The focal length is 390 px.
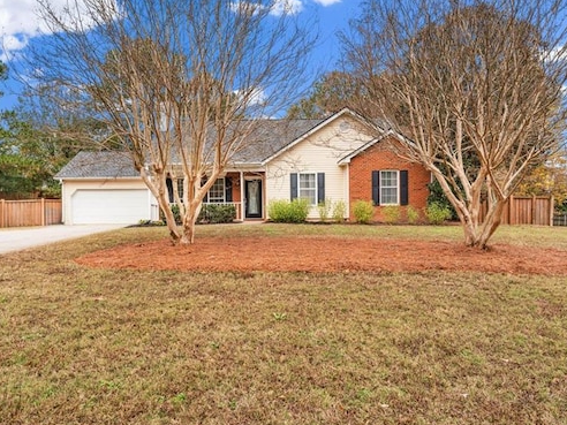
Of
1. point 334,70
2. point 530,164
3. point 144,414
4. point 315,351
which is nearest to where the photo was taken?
point 144,414

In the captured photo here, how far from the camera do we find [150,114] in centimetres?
776

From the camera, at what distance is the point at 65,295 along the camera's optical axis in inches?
195

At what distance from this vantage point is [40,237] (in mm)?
12274

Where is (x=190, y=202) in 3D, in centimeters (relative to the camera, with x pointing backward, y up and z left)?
(-846, 22, 205)

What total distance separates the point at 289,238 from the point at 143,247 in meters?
3.81

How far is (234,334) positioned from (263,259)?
3.17 m

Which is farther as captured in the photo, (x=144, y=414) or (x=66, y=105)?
(x=66, y=105)

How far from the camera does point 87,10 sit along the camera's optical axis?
23.1ft

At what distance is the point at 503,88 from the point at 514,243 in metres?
4.80

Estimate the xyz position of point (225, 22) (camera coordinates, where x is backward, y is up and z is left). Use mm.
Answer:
(-7354, 3546, 1105)

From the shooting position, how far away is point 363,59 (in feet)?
28.9

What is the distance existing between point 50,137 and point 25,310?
18.7 ft

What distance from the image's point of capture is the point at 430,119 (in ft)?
25.9

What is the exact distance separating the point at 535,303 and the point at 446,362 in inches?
88.7

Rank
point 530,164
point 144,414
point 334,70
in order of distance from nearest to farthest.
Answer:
point 144,414, point 530,164, point 334,70

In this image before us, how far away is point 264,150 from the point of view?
19.8 metres

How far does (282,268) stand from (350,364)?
3.12m

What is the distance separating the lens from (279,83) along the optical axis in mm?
8469

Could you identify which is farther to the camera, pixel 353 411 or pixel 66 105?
pixel 66 105

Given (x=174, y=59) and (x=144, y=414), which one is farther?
(x=174, y=59)

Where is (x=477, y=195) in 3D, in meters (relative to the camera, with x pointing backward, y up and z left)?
(-8.44, 0.35, -3.95)

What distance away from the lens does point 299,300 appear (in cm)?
490
